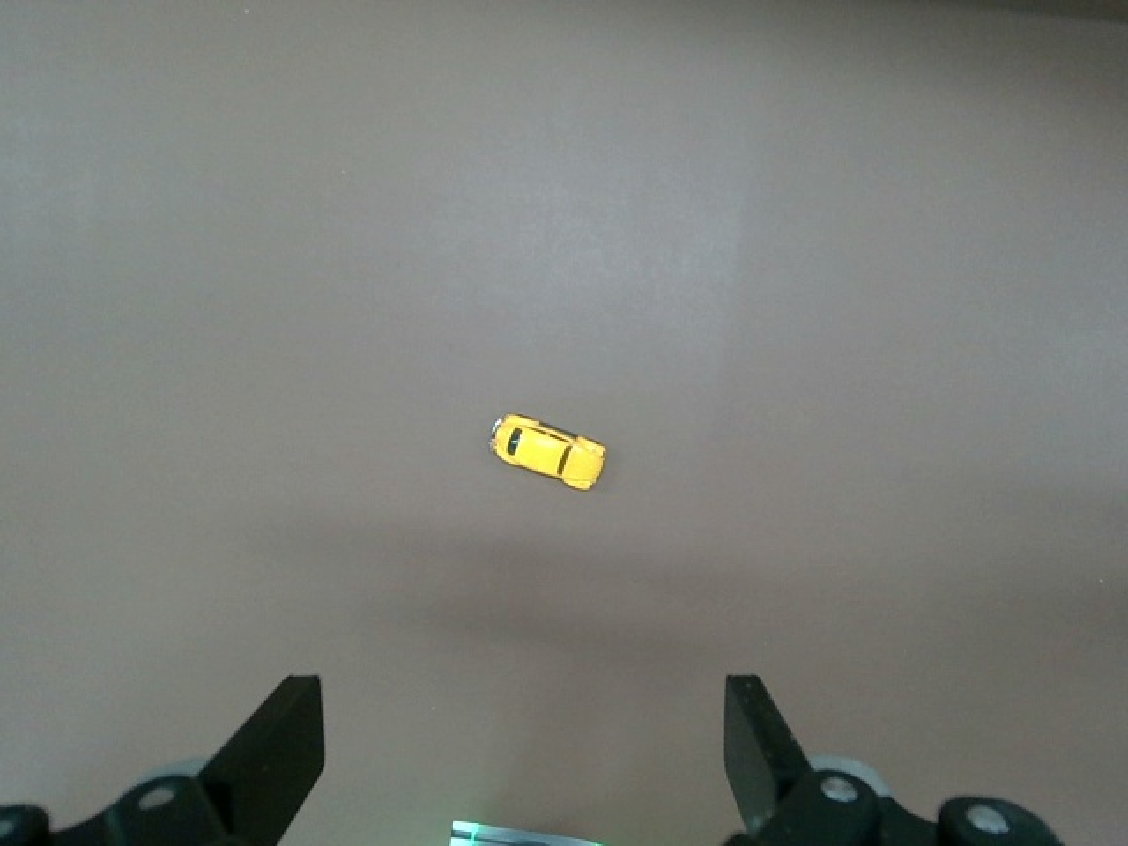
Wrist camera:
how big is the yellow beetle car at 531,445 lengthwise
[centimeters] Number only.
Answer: 10.6
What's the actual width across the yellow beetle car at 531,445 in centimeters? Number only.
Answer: 4.3
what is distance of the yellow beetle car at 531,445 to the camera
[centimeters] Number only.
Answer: 63.5
